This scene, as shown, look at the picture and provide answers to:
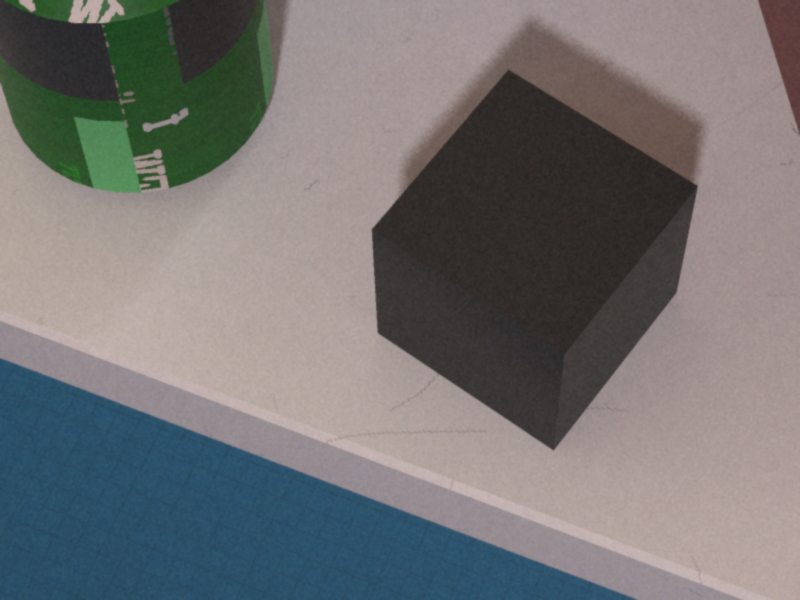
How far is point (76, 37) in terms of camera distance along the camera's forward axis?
1.741ft

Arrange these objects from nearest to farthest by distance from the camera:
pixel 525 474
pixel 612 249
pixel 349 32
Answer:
pixel 612 249
pixel 525 474
pixel 349 32

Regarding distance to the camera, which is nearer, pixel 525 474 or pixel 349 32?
pixel 525 474

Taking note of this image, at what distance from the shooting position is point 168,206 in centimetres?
60.0

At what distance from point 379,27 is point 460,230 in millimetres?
110

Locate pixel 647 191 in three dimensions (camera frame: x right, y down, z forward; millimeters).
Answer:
(58, -25, 537)

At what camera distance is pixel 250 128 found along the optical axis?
599 millimetres

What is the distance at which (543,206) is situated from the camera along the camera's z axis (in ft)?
1.756

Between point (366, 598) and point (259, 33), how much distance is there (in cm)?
100.8

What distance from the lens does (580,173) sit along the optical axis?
0.539 meters

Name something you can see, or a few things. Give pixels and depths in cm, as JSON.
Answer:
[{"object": "cube", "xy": [530, 257], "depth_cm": 52.9}]

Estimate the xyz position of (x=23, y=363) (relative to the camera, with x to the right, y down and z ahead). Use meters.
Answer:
(-0.100, 0.017, 0.608)

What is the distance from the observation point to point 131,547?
61.73 inches

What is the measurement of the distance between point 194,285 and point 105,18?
0.295 feet

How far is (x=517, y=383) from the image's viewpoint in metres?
0.548

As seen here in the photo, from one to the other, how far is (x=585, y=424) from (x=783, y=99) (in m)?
0.110

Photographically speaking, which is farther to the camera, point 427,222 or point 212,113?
point 212,113

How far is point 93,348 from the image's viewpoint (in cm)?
58.2
